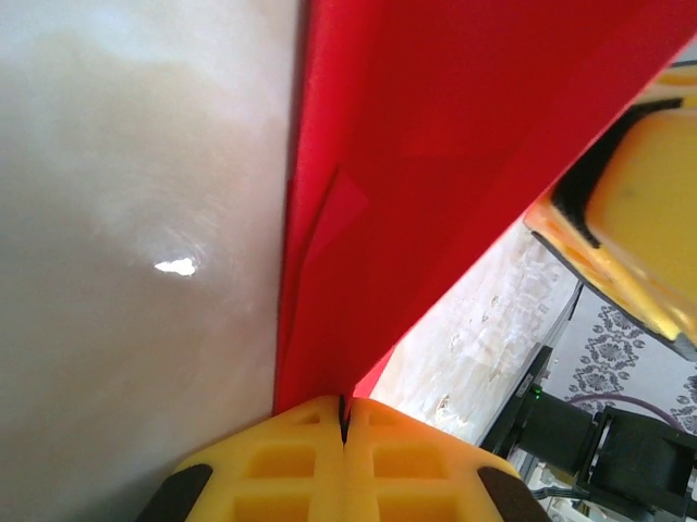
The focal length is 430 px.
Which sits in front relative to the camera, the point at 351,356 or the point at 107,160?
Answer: The point at 107,160
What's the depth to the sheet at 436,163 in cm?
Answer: 6.1 centimeters
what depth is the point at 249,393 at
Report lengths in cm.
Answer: 7.6 centimeters
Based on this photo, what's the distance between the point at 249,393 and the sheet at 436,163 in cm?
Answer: 5.0 centimeters
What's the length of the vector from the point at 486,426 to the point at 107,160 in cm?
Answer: 35.0 centimeters
